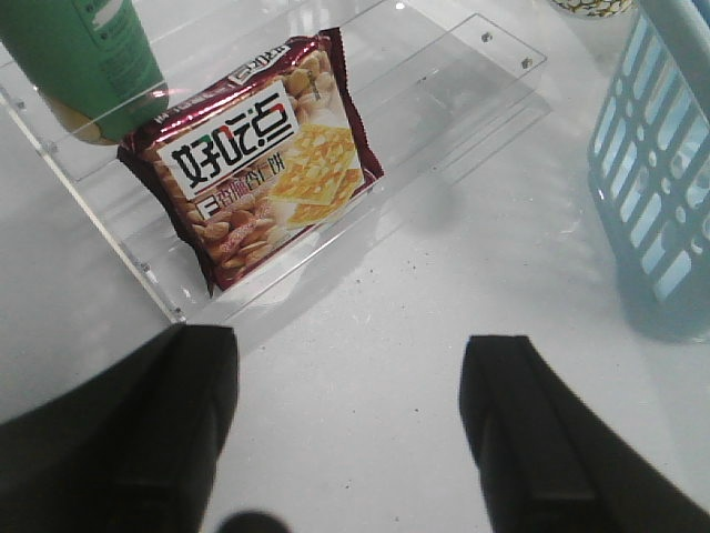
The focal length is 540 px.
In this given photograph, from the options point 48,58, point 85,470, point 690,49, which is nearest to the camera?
point 85,470

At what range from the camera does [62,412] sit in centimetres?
7.9

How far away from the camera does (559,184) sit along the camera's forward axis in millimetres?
414

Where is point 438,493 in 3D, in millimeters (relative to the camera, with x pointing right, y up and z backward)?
(47, -142, -309)

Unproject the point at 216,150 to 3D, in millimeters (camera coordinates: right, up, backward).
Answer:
(-77, 50, -300)

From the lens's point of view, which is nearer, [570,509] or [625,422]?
[570,509]

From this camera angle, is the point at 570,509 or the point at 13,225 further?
the point at 13,225

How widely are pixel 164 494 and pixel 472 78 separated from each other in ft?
1.497

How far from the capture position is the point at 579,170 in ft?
1.378

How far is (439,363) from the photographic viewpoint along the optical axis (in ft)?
1.137

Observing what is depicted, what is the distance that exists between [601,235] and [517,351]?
1.050 ft

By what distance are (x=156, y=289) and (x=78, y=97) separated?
0.466 feet

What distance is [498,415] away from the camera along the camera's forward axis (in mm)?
88

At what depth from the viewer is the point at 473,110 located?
45.6cm

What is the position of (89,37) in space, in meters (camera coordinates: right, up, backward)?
(-0.126, 0.097, -0.260)

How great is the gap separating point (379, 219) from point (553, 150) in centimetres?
15.1

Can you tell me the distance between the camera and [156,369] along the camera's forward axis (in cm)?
9.6

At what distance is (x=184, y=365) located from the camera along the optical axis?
9.9 cm

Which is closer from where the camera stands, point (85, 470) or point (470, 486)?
point (85, 470)

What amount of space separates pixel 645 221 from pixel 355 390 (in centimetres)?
20.4

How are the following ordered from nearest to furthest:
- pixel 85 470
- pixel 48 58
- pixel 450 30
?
pixel 85 470 < pixel 48 58 < pixel 450 30

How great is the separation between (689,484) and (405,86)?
0.349 meters

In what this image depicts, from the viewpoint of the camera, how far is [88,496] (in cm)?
7.0
